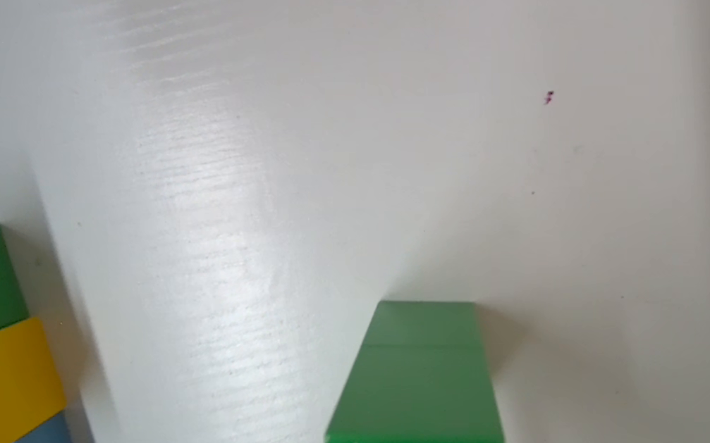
the point at column 110, row 380 depth value: 6.7 in
the point at column 615, row 263 depth value: 5.5 in
the point at column 355, row 72 depth value: 5.6 in
the point at column 99, row 293 depth value: 6.5 in
the point at column 230, row 163 depth value: 6.0 in
the point at column 345, row 161 depth value: 5.8 in
3D dist the point at column 355, row 72 to the point at column 110, row 380: 5.0 in
depth reading for the point at column 104, row 171: 6.3 in
